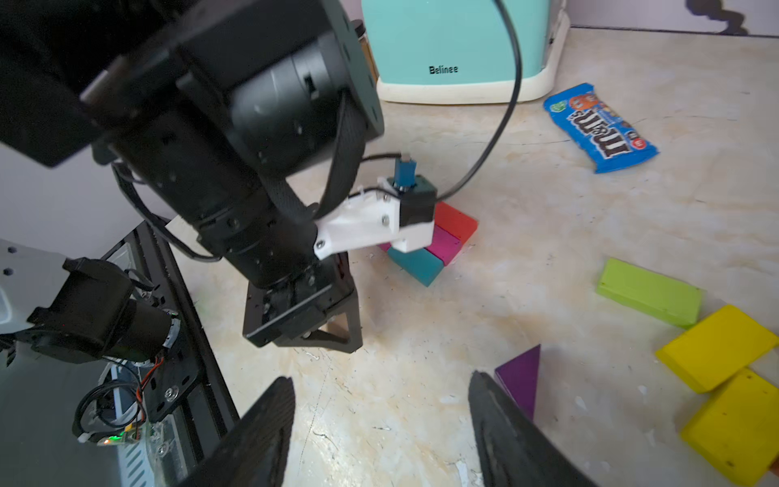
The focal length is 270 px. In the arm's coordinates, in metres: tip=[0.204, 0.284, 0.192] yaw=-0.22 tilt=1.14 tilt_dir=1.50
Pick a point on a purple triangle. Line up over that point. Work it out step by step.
Purple triangle: pixel (520, 380)
Going straight down, the gripper lands at: (446, 429)
Gap right in the picture ~ 0.063 m
Gap up in the picture ~ 0.026 m
Picture right, in the arm's axes = (cos(yaw), sin(yaw)) = (cos(-0.22), sin(-0.22)) = (0.976, -0.218)
Picture up, in the arm's axes = (-sin(yaw), cos(yaw)) = (0.218, 0.976)
Move = gap right * picture right + gap up * picture up = 0.063 * (0.976, -0.218) + 0.026 * (0.218, 0.976) = (0.067, 0.012) m
New position = tip + move = (0.204, 0.284) + (0.067, 0.012) = (0.271, 0.296) m
Distance to move = sqrt(0.067**2 + 0.012**2) = 0.068 m
Lined up before the move (within 0.02 m)? 0.068 >= 0.02, so no
